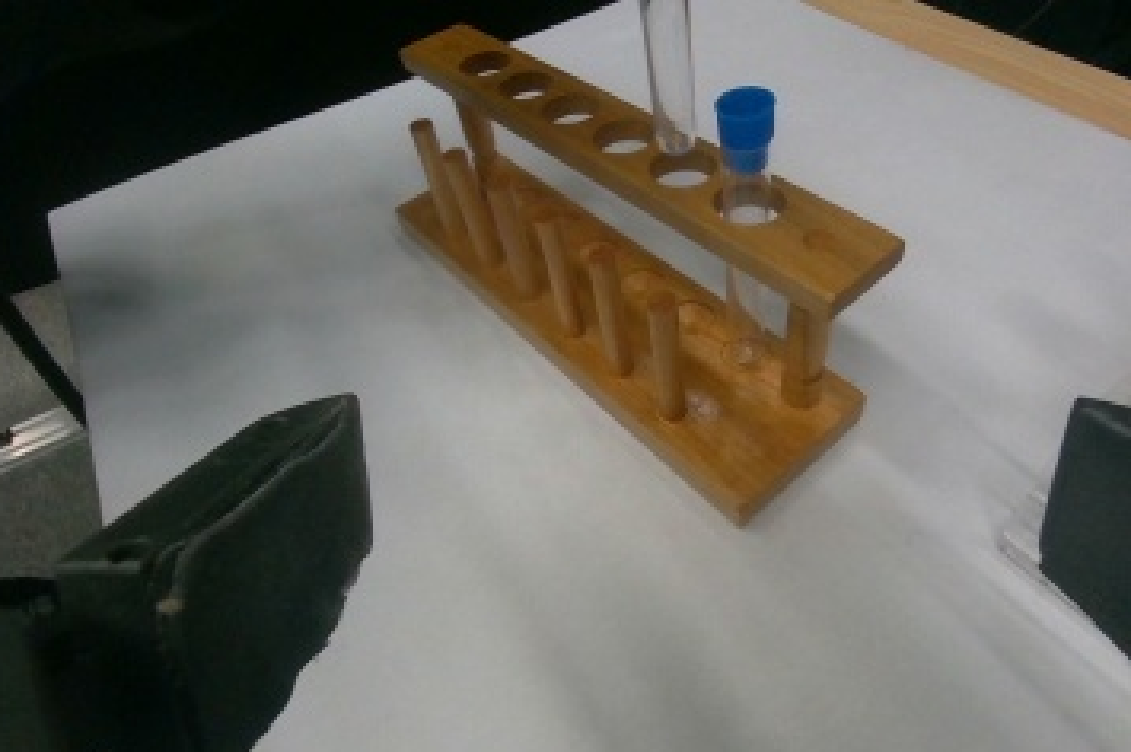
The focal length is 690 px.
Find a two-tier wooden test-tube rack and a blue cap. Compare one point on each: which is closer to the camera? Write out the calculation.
Two-tier wooden test-tube rack: pixel (740, 422), depth ≈ 25.0 cm
Blue cap: pixel (743, 106), depth ≈ 18.8 cm
Depths: 18.8 < 25.0
Closer to the camera: blue cap
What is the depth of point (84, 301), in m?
0.354
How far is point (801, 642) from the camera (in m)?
0.213
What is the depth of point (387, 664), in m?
0.220
